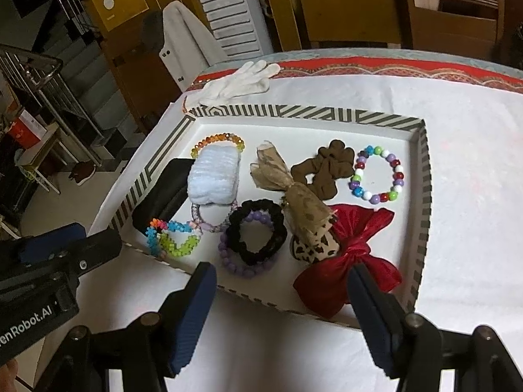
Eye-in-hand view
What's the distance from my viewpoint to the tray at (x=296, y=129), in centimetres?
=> It's roughly 33.3 centimetres from the lens.
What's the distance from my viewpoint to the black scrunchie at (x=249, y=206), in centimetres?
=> It's roughly 26.1 centimetres from the lens.
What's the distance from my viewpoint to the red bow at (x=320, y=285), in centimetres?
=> It's roughly 19.9 centimetres from the lens.
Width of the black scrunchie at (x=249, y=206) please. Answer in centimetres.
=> Around 6.2 centimetres across.
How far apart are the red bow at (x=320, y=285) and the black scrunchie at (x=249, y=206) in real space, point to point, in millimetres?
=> Close to 108 millimetres.
